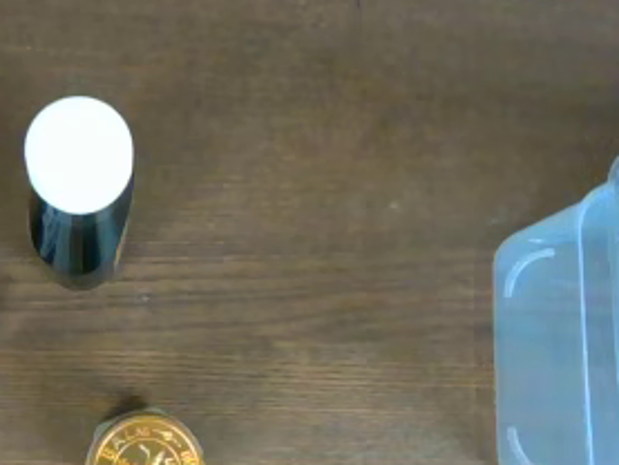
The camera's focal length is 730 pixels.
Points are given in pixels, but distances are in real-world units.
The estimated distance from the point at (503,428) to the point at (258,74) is 18.5 centimeters.
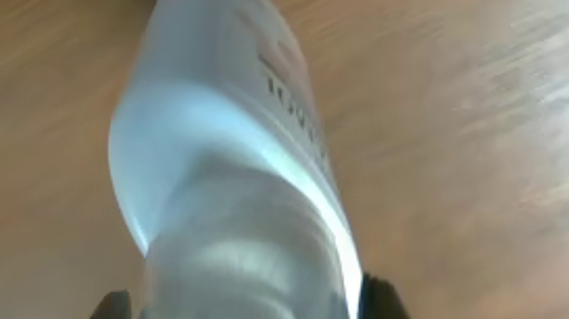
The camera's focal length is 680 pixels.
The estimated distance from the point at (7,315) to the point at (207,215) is 24.4 centimeters.
